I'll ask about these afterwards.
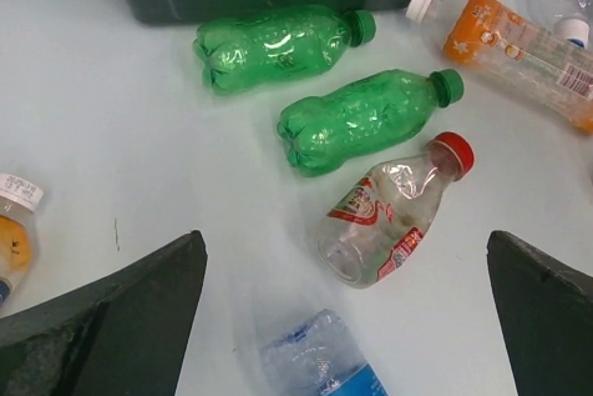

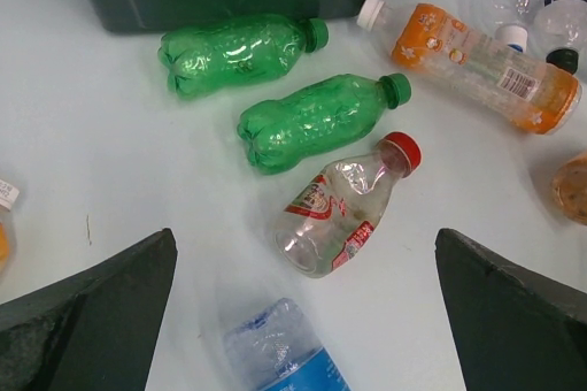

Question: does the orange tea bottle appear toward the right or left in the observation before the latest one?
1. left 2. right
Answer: 2

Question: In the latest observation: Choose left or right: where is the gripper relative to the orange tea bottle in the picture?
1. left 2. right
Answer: 1

